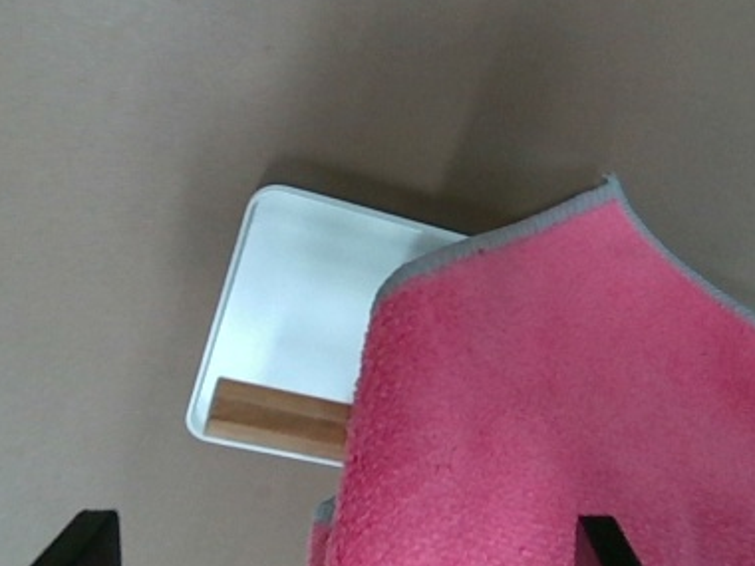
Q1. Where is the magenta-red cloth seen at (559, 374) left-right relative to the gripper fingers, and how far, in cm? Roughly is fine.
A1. 6 cm right.

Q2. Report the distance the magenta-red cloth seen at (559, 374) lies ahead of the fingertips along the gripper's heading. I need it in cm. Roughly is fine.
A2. 6 cm.

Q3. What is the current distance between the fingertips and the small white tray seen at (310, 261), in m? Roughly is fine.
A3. 0.13 m.

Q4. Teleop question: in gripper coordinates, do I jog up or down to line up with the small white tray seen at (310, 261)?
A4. Up.

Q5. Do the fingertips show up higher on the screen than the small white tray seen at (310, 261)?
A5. No.

